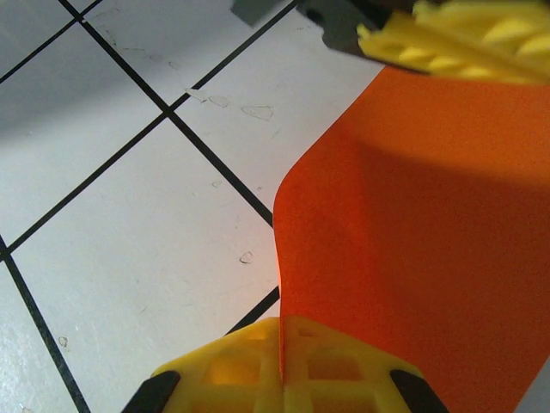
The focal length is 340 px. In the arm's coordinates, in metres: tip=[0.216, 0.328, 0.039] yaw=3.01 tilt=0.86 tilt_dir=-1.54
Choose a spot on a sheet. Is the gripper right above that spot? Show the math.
Sheet: at (430, 215)
Where the gripper would land: (296, 337)
Error right in the picture ≈ 0.050 m
Error up in the picture ≈ 0.040 m
Picture right, in the arm's axes = (cos(yaw), sin(yaw)) = (cos(3.01), sin(3.01)) = (-0.991, 0.131)
Picture up, in the arm's axes = (-sin(yaw), cos(yaw)) = (-0.131, -0.991)
Move = error right × picture right + error up × picture up = 0.050 × (-0.991, 0.131) + 0.040 × (-0.131, -0.991) = (-0.055, -0.033) m
New position = tip + move = (0.216, 0.328) + (-0.055, -0.033) = (0.161, 0.295) m
Length of the move = √((-0.055)² + (-0.033)²) = 0.064 m
Lined up (within 0.02 m)? 0.064 ≥ 0.02, so no
